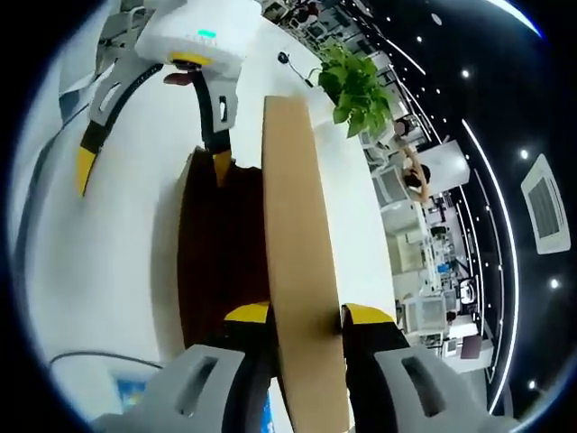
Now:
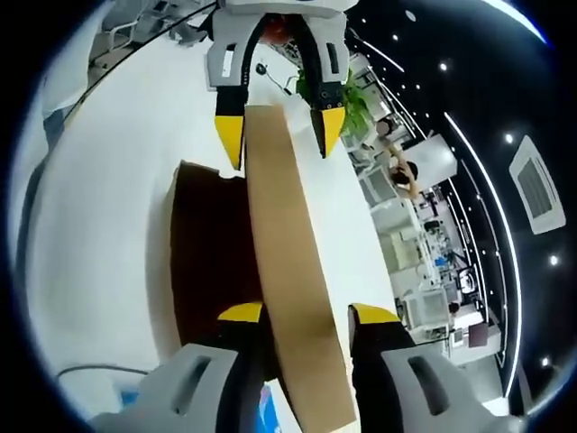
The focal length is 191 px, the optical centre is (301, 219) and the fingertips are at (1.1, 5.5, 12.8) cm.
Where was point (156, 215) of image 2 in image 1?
[165, 201]
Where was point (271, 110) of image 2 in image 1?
[293, 102]
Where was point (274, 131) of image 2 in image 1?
[296, 123]
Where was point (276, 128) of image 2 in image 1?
[298, 120]
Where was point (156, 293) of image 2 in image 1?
[160, 282]
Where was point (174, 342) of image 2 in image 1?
[176, 334]
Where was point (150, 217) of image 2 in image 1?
[158, 203]
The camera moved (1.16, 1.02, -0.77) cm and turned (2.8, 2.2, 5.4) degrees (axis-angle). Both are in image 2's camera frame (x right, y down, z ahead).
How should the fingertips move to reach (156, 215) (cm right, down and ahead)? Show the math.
In image 1: (165, 201)
Lens distortion: too large to triangulate
Depth: about 23.1 cm
Right of the camera: about -22.3 cm
Down from the camera: about -0.7 cm
Offset = (right, down, depth) - fingertips = (-22.3, -0.7, 23.1) - (1.1, 5.5, 12.8) = (-23.4, -6.2, 10.3) cm
Would the fingertips close on that exact spot? no
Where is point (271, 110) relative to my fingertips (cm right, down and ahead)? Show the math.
In image 1: (293, 102)
Lens distortion: too large to triangulate
Depth: about 16.7 cm
Right of the camera: about -2.9 cm
Down from the camera: about -11.0 cm
Offset = (right, down, depth) - fingertips = (-2.9, -11.0, 16.7) - (1.1, 5.5, 12.8) = (-4.0, -16.5, 3.9) cm
Would the fingertips close on that exact spot? no
